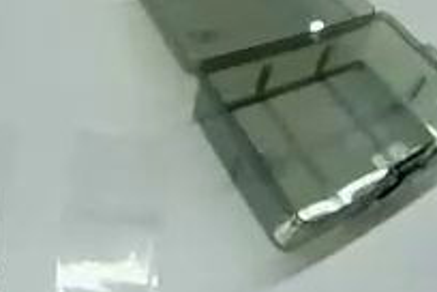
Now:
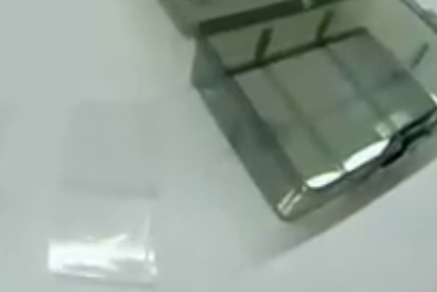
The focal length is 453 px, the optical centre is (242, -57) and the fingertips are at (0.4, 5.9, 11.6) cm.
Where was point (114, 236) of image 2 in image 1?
[117, 261]
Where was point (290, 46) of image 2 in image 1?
[289, 80]
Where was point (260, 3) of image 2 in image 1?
[261, 40]
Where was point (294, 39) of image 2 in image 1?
[293, 74]
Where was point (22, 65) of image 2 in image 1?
[26, 95]
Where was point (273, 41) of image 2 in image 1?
[272, 76]
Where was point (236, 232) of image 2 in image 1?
[235, 261]
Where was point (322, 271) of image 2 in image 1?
out of view
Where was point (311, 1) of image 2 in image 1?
[315, 36]
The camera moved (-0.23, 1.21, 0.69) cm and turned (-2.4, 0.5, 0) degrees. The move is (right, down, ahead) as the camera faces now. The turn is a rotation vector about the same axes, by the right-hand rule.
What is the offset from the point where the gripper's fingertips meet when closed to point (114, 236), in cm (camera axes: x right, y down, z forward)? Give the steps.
Match in image 1: (117, 261)
Lens distortion: too large to triangulate
Depth by eye ≈ 17.5 cm
Right of the camera ≈ -6.1 cm
Down from the camera ≈ 13.8 cm
From the fingertips = (right, down, depth) - fingertips = (-6.1, 13.8, 17.5) - (0.4, 5.9, 11.6) = (-6.5, 7.9, 5.9) cm
Between the fingers? no
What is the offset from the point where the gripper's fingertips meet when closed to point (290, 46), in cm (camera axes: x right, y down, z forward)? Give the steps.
Match in image 1: (289, 80)
Lens distortion: too large to triangulate
Depth by eye ≈ 30.2 cm
Right of the camera ≈ 3.3 cm
Down from the camera ≈ 7.0 cm
From the fingertips = (right, down, depth) - fingertips = (3.3, 7.0, 30.2) - (0.4, 5.9, 11.6) = (2.9, 1.1, 18.6) cm
Between the fingers? no
